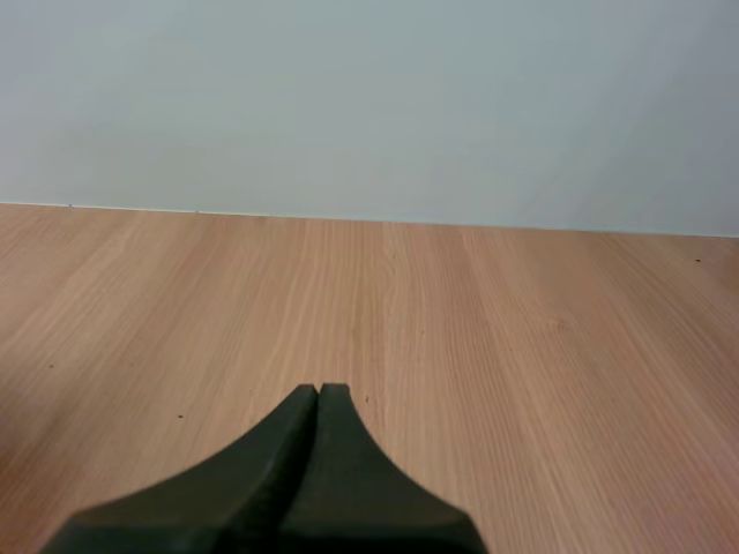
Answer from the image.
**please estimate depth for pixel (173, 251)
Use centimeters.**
41.7

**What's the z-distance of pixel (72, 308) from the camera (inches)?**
13.5

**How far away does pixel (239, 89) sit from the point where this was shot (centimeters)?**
41.0

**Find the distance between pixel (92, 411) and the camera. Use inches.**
10.5

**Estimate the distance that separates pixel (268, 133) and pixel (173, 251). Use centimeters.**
14.4

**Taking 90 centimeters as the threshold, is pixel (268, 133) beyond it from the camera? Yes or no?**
no

